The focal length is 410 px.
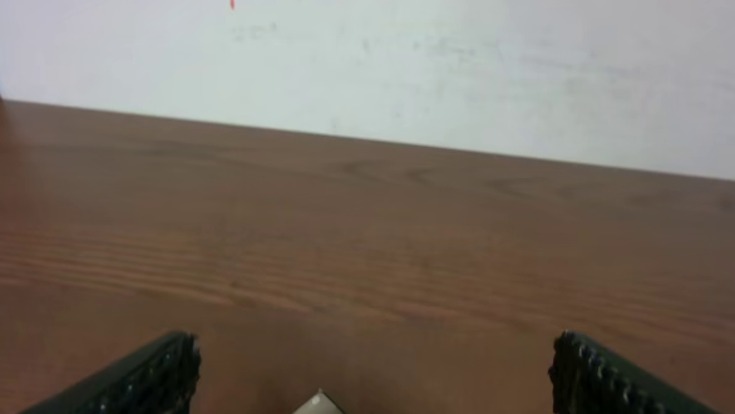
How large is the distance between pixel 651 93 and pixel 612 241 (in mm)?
271

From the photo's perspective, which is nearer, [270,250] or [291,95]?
[270,250]

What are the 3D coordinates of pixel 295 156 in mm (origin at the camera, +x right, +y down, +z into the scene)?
(-96, -68, 550)

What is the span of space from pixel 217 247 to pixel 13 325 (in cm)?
14.8

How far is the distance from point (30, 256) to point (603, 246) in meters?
0.550

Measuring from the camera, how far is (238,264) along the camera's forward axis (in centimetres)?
36.1

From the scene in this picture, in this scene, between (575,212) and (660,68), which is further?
(660,68)

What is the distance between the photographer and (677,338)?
13.04 inches

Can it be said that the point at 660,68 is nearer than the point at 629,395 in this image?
No

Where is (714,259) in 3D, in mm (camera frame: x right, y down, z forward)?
(386, 58, 437)

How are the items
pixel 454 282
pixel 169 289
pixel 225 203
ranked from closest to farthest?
pixel 169 289
pixel 454 282
pixel 225 203

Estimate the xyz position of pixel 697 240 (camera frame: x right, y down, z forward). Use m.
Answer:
(0.393, 0.039, 0.467)

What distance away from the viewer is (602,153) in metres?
0.621

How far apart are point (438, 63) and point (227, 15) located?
285 mm

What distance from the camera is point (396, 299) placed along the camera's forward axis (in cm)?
34.2

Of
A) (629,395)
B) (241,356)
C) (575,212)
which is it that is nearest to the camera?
(629,395)

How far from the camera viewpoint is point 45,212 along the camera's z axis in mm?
397

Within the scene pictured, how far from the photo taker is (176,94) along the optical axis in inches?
23.44

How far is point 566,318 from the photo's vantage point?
0.341m

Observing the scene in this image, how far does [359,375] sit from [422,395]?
4.4 cm

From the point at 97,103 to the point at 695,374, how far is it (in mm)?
772

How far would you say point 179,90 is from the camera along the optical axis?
0.592 m

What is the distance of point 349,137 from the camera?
62.1 centimetres
